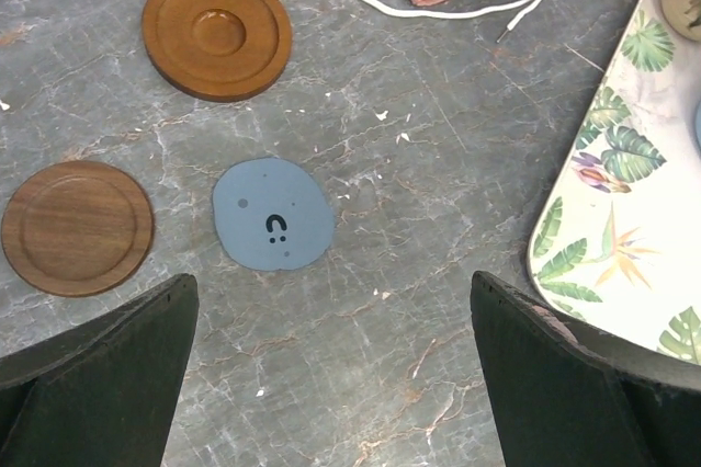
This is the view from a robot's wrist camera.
Depth-wise, along the approach, the blue coaster at (273, 215) lies in front of the fingers by 14.1 centimetres.
The gap from the gripper tips to the tray at (660, 251) is around 38.8 centimetres.
To line the gripper up with the brown coaster at (215, 18), it needs to move 8.9 centimetres to the left.
